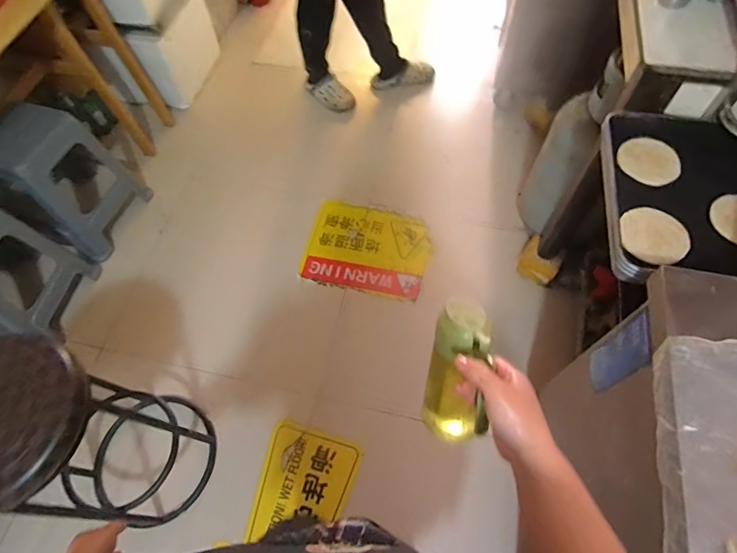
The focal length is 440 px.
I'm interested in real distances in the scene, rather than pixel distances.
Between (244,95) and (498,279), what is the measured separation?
1540 millimetres

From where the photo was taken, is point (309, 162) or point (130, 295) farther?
point (309, 162)

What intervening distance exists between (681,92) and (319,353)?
1225 millimetres

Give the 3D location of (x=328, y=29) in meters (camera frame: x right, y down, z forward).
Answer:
(-0.174, -1.055, 1.874)

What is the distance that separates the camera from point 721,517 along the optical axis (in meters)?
0.513

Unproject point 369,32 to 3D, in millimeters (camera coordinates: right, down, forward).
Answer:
(3, -1074, 1942)

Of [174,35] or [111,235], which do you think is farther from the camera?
[174,35]

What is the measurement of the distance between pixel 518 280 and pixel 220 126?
1546 millimetres

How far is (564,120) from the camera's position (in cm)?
139.0

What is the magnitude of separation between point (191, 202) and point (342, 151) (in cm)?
70.4

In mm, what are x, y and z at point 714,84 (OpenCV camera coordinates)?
(697, -387, 911)

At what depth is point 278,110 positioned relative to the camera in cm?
214.2

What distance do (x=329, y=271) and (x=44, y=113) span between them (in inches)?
44.69

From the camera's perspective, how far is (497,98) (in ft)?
7.001

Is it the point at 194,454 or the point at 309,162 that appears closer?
the point at 194,454

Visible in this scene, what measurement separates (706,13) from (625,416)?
2.934ft

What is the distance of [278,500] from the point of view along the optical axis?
1.319m

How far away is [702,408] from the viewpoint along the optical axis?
577mm

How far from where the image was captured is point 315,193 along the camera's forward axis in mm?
1919

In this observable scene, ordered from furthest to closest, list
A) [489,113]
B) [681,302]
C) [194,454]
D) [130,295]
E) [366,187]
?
[489,113] → [366,187] → [130,295] → [194,454] → [681,302]

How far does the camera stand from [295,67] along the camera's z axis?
222.4cm

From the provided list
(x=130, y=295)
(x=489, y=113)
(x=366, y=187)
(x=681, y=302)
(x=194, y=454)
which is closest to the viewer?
(x=681, y=302)

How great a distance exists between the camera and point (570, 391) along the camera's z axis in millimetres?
1013
